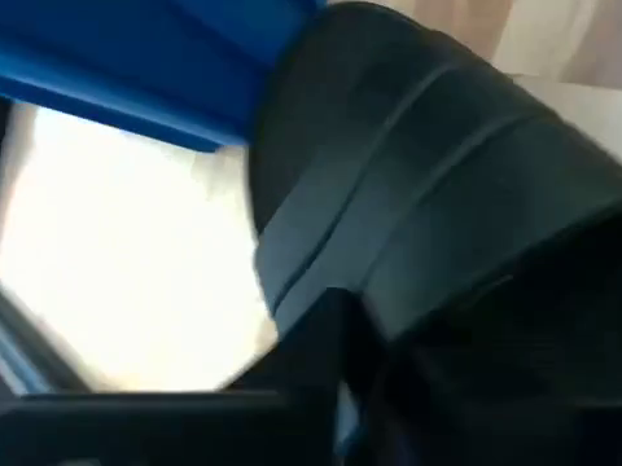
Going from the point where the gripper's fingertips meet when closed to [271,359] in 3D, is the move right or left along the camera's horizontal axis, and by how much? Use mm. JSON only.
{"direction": "left", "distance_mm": 21}

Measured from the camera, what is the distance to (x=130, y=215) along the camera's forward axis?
25.4 centimetres

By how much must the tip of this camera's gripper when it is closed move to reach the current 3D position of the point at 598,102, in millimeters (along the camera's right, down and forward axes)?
(78, -62, 22)

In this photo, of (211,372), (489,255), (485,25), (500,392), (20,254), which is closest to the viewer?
(500,392)

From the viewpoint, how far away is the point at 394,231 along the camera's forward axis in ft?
0.294

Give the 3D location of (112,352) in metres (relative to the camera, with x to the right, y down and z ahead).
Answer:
(-0.119, 0.072, 0.255)

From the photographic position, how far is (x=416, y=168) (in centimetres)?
9.0

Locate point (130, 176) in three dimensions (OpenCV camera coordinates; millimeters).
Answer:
(-107, -34, 255)

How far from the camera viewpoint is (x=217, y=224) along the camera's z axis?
0.214 meters

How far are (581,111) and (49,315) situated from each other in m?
0.332

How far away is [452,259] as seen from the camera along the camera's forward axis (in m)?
0.080

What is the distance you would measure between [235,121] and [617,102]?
0.429ft

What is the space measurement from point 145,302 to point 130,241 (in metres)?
0.038

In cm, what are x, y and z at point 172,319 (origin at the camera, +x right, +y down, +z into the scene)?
(-7.5, 4.7, 23.1)

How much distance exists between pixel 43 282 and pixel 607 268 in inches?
13.32

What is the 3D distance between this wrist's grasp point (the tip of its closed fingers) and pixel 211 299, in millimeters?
130

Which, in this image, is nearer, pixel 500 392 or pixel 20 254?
pixel 500 392

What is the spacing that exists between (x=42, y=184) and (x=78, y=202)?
0.053m

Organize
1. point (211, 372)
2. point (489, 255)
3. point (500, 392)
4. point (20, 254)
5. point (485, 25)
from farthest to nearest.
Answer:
point (20, 254) → point (211, 372) → point (485, 25) → point (489, 255) → point (500, 392)

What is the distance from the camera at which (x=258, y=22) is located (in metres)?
0.140

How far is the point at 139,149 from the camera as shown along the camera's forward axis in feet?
0.821

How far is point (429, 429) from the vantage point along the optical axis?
0.226 ft

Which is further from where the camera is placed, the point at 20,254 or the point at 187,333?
the point at 20,254

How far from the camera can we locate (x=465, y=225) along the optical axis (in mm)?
81

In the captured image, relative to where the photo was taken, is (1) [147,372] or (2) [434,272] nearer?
(2) [434,272]

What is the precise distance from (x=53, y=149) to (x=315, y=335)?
30.7 cm

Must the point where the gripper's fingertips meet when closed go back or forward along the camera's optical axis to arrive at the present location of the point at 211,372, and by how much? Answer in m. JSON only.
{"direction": "forward", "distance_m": 0.106}
